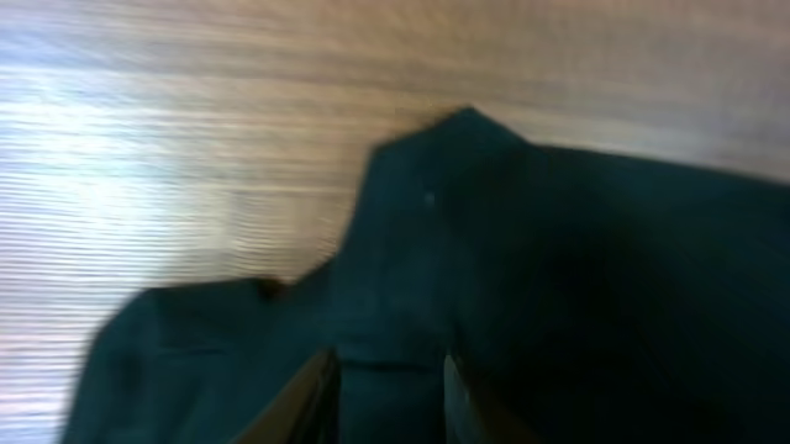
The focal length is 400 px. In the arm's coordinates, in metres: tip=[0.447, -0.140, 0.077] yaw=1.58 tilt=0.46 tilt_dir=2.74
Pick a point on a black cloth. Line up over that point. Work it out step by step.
Black cloth: at (580, 267)
Spot straight below the gripper: (361, 300)
Error right in the picture ≈ 0.103 m
Error up in the picture ≈ 0.010 m
Picture right, in the arm's axes = (cos(yaw), sin(yaw)) = (cos(1.58), sin(1.58)) = (-0.009, 1.000)
Picture up, in the arm's axes = (-sin(yaw), cos(yaw)) = (-1.000, -0.009)
Move = error right * picture right + error up * picture up = 0.103 * (-0.009, 1.000) + 0.010 * (-1.000, -0.009) = (-0.011, 0.103) m
Goal = tip + move = (0.447, -0.140) + (-0.011, 0.103) = (0.436, -0.037) m
Length of the move = sqrt((-0.011)^2 + 0.103^2) = 0.104 m
Lined up before moving (within 0.02 m)? 0.104 >= 0.02, so no
